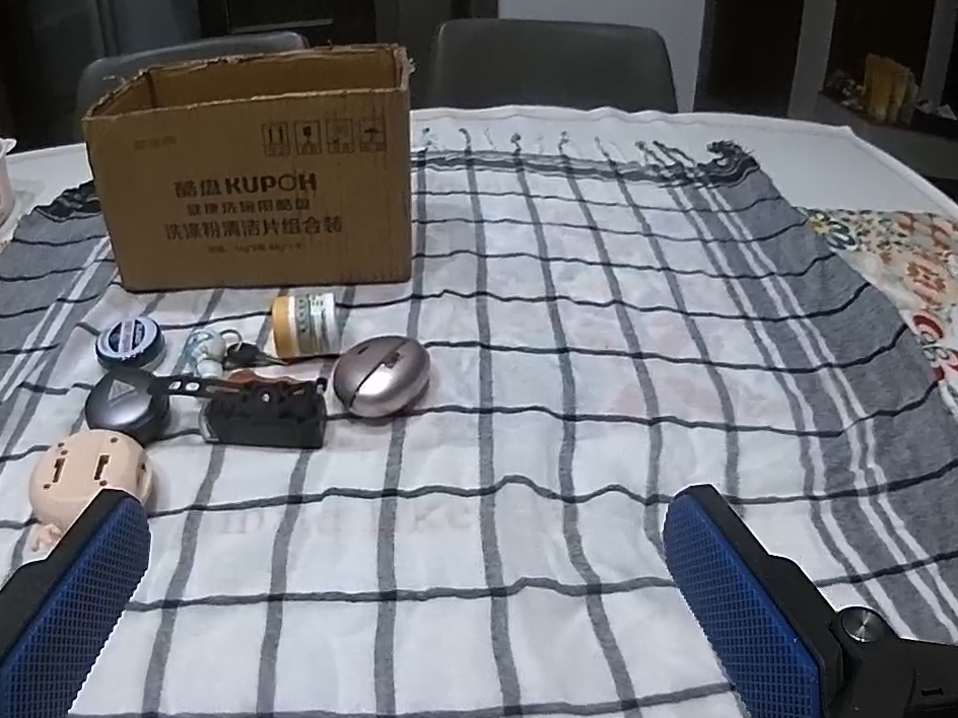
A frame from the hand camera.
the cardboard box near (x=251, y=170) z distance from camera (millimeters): 406
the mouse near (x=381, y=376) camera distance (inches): 13.6
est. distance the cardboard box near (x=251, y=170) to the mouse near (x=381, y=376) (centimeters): 17.0
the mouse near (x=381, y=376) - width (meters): 0.058
